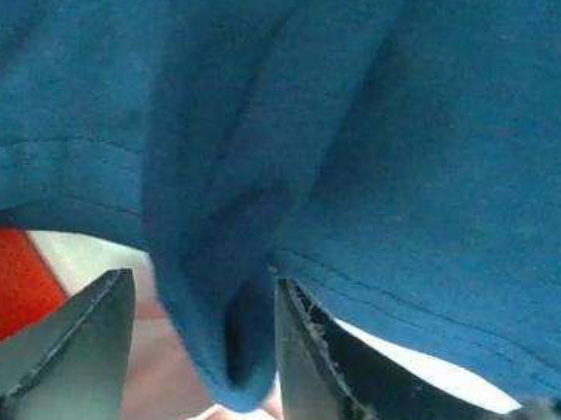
**Question:** In this picture, how far from the camera is point (455,277)? Answer in mm. No need to be exact.
**Answer:** 168

**Question:** how much behind the navy t-shirt at (426,76) is point (56,203)
Answer in mm. No need to be exact.
**Answer:** 45

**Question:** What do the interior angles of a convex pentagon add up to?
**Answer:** They add up to 540 degrees.

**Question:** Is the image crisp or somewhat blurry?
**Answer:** It is somewhat blurry, especially on the nearest fold of fabric and the gripper fingers.

**Question:** What is the distance between the camera and point (347,90)? Answer in mm. No need to be exact.
**Answer:** 139

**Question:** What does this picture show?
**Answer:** A close-up of a folded piece of blue fabric with stitched hems, bunched up between the two dark fingers of a gripper, with red, white and pinkish areas behind it.

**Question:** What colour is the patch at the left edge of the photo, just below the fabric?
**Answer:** Red or orange-red

**Question:** Could you estimate how far point (447,31) is from the camera? Answer in mm. No need to be exact.
**Answer:** 129

